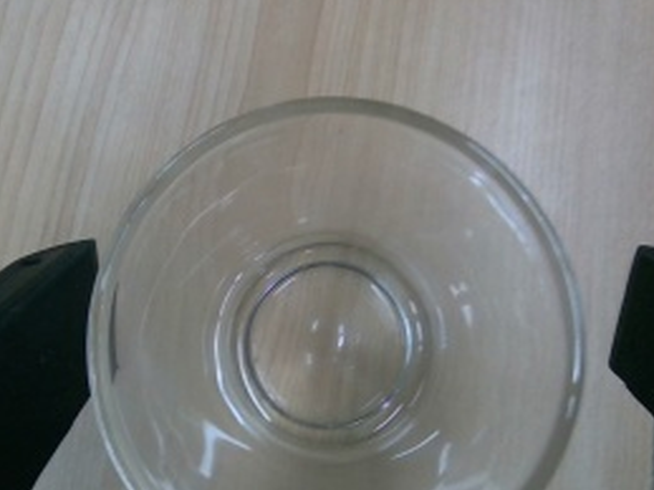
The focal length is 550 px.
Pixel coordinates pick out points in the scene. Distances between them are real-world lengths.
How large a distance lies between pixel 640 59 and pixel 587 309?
0.280 ft

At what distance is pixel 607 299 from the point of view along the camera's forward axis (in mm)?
168

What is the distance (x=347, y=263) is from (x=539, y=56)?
95 millimetres

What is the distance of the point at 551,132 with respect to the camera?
0.582 feet

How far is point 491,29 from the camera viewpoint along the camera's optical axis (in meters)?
0.18

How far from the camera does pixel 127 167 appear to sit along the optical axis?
0.569ft

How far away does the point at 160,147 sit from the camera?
17.5 cm

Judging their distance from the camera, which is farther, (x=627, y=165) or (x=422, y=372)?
(x=627, y=165)

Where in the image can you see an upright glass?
[337, 324]

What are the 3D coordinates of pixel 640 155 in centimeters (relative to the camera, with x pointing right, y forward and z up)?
(9.9, 17.6, 2.8)

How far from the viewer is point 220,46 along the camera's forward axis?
0.596 feet

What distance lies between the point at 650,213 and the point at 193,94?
15.0 cm

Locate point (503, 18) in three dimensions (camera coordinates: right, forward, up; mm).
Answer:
(59, 185, 76)

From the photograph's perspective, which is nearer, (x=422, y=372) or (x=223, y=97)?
(x=422, y=372)

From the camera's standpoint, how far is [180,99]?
0.584 feet

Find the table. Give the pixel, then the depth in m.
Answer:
(279,31), 0.183 m

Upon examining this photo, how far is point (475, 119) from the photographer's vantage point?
178 mm

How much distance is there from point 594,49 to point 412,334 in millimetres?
113
